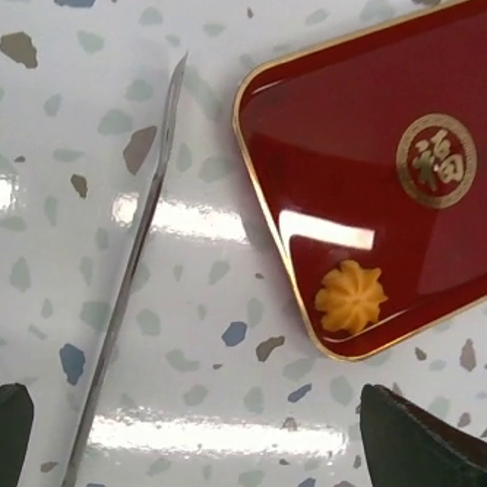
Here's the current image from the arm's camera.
(1) To get the orange flower-shaped cookie centred in the shot as soon as possible, should the camera turn left or right? Return JSON.
Solution: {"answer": "right"}
(2) Suppose the orange flower-shaped cookie gets flicked horizontally so it crosses the whole picture before leaving. Does it go left or right? Return JSON.
Solution: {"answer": "left"}
